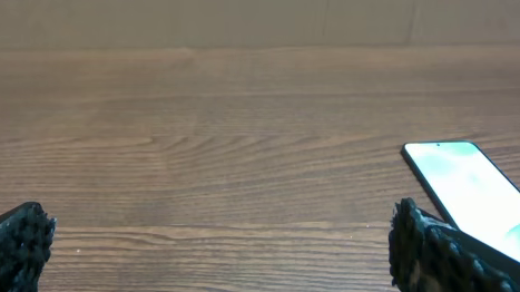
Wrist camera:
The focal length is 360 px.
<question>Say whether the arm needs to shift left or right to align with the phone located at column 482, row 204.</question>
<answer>right</answer>
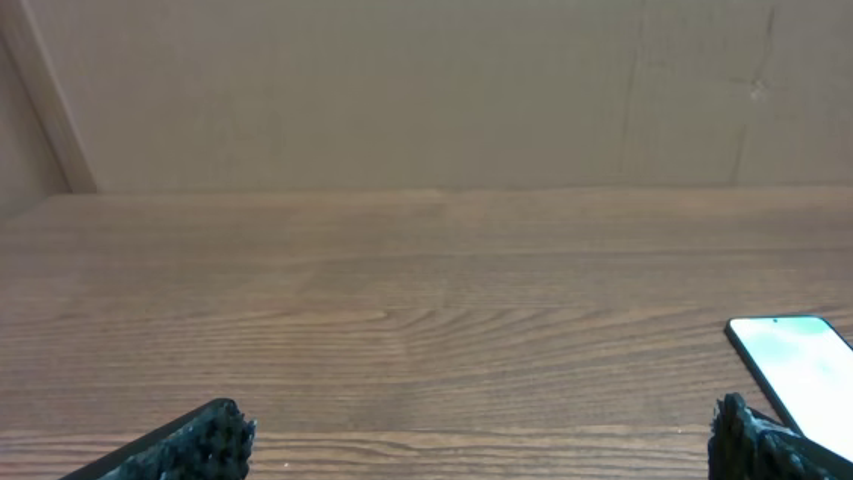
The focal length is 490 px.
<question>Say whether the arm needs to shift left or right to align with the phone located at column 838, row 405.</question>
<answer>right</answer>
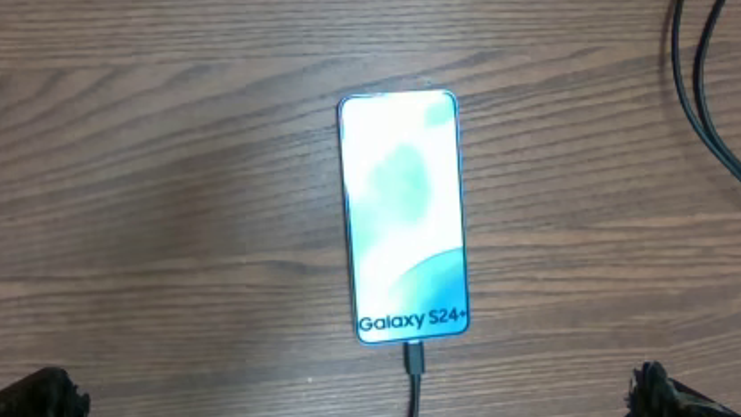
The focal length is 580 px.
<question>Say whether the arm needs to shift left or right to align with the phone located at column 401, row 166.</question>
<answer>right</answer>
